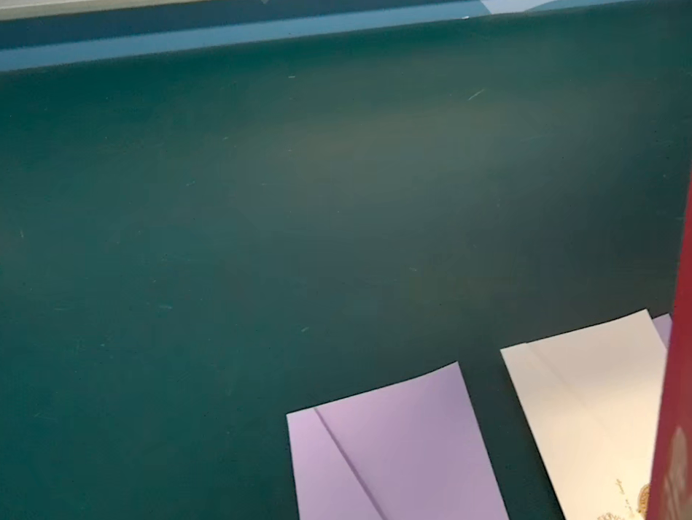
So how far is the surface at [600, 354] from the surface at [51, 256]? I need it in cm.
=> 39.1
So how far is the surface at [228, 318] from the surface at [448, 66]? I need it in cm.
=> 30.5
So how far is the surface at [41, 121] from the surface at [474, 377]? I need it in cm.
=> 43.2
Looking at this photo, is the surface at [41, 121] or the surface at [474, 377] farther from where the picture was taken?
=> surface at [41, 121]
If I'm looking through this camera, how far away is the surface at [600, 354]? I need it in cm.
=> 28.6
